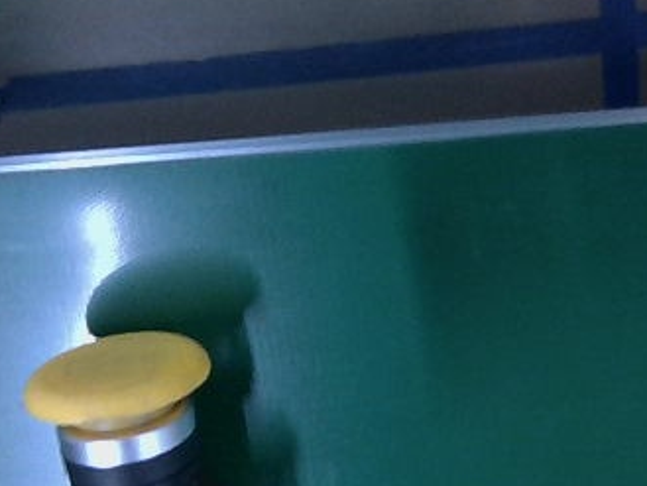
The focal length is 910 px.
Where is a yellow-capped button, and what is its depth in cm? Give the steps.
Position in the image: (118, 382)
Endpoints: (29, 411), (205, 353)
Size in pixels = sqrt((205 - 29)^2 + (411 - 353)^2) = 185 px
Real size: about 3.8 cm
Distance = focal length * real size / size in pixels = 910 * 3.8 / 185 = 18.7 cm
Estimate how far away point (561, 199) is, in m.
0.198
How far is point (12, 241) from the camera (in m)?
0.206
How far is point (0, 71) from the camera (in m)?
0.262
